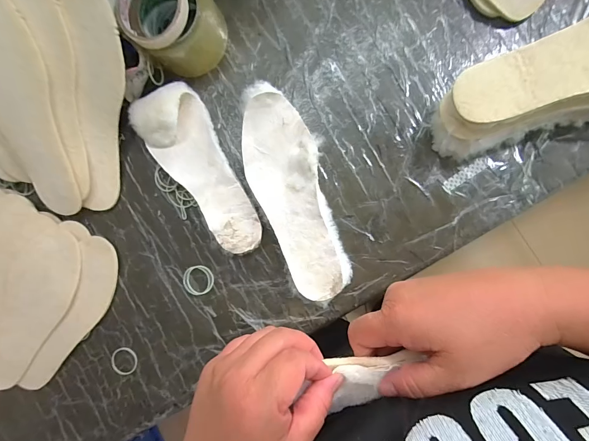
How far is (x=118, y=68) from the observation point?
41.0 centimetres

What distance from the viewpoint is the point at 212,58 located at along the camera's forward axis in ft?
1.470

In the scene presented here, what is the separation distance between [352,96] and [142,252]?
371mm

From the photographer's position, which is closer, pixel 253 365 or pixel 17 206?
pixel 253 365

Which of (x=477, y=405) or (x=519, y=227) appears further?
(x=519, y=227)

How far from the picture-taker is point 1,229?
1.551 ft

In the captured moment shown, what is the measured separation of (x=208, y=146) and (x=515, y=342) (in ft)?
1.313

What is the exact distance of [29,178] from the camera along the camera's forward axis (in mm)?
467

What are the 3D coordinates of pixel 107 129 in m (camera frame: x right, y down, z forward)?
(-0.258, -0.124, 0.454)

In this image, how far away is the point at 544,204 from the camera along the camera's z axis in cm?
105.9

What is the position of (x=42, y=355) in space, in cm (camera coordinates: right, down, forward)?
(-38.7, 20.9, 48.1)

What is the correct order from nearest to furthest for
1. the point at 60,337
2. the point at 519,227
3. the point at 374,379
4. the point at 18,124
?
the point at 374,379 < the point at 18,124 < the point at 60,337 < the point at 519,227

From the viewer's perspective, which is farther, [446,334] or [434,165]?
[434,165]

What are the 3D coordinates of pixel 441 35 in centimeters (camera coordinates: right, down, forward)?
(18.2, -22.6, 41.3)

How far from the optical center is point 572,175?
37.9cm

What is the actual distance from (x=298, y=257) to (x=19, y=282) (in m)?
0.413

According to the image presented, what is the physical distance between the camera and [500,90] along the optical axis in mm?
339

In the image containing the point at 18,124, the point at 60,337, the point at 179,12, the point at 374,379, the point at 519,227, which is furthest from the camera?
the point at 519,227

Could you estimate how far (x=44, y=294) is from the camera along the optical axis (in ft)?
1.531

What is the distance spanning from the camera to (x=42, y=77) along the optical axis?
0.411 meters

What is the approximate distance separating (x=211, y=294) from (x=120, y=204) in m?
0.196

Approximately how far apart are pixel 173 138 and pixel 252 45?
0.540ft

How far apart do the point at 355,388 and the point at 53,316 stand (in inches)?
18.83
